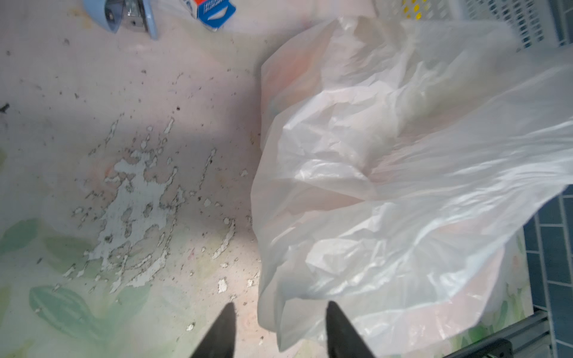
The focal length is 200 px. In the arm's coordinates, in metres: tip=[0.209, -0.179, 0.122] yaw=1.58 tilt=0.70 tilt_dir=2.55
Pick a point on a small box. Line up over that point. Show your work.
Small box: at (212, 11)
Where the gripper would land: (229, 255)
Gap right in the picture ≈ -0.024 m
Gap up in the picture ≈ 0.238 m
Picture right, in the arm's axes = (cos(yaw), sin(yaw)) = (cos(1.58), sin(1.58)) = (-0.009, 1.000)
Picture up, in the arm's axes = (-sin(yaw), cos(yaw)) = (-1.000, -0.009)
Move = gap right × picture right + gap up × picture up = -0.024 × (-0.009, 1.000) + 0.238 × (-1.000, -0.009) = (-0.238, -0.026) m
Goal = tip + move = (0.209, -0.179) + (-0.238, -0.026) = (-0.029, -0.205) m
Length of the move = √((-0.238)² + (-0.026)²) = 0.239 m
Lined up already (within 0.02 m)? 0.239 ≥ 0.02, so no
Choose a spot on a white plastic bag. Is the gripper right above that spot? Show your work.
White plastic bag: at (416, 144)
Where the gripper would land: (229, 255)
Gap right in the picture ≈ 0.090 m
Gap up in the picture ≈ 0.081 m
Picture right, in the arm's axes = (cos(yaw), sin(yaw)) = (cos(1.58), sin(1.58)) = (-0.009, 1.000)
Picture up, in the arm's axes = (-sin(yaw), cos(yaw)) = (-1.000, -0.009)
Move = gap right × picture right + gap up × picture up = 0.090 × (-0.009, 1.000) + 0.081 × (-1.000, -0.009) = (-0.082, 0.089) m
Goal = tip + move = (0.209, -0.179) + (-0.082, 0.089) = (0.127, -0.090) m
Length of the move = √((-0.082)² + 0.089²) = 0.121 m
Lined up (within 0.02 m)? 0.121 ≥ 0.02, so no
